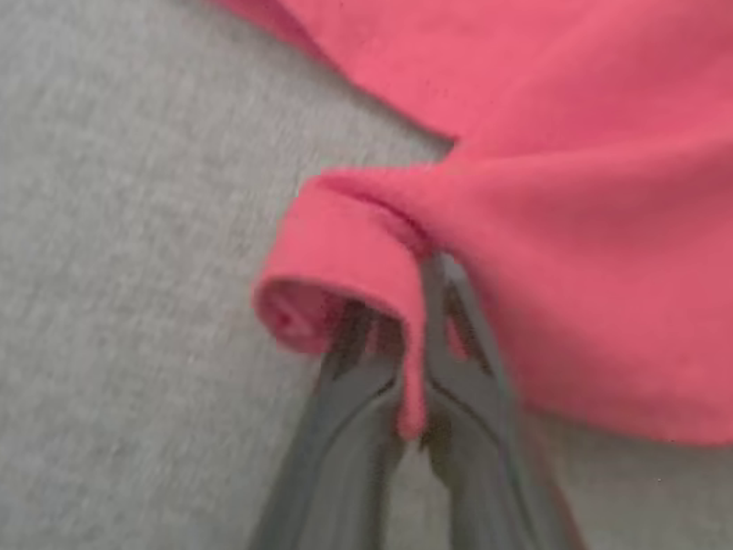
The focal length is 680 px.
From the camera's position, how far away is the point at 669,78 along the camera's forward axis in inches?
6.61

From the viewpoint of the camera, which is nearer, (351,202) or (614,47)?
(351,202)

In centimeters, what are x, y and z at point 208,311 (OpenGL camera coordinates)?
(-2.8, -0.6, -12.2)

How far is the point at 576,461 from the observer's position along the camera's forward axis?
4.91 inches

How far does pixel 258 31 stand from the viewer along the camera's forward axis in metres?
0.154

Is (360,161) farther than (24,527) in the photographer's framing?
Yes

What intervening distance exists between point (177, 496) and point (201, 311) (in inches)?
1.20

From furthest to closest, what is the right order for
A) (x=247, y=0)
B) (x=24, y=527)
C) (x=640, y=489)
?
1. (x=247, y=0)
2. (x=640, y=489)
3. (x=24, y=527)

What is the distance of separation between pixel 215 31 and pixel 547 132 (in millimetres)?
79

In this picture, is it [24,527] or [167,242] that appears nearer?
[24,527]

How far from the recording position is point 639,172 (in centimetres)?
13.8

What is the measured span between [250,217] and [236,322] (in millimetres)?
22

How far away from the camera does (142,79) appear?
141mm

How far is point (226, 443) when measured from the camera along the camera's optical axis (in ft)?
0.373

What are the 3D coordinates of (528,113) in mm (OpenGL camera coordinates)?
(36, 37, -151)

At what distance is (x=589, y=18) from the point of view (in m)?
0.163

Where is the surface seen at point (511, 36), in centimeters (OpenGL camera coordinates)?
(3.7, 6.2, -16.9)

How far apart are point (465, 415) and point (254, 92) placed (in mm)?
96

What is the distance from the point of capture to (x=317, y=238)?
0.307 feet

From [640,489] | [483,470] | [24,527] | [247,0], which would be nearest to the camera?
[483,470]

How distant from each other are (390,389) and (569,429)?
0.062m

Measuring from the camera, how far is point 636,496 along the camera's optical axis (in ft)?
0.409

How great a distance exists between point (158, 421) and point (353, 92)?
0.268ft
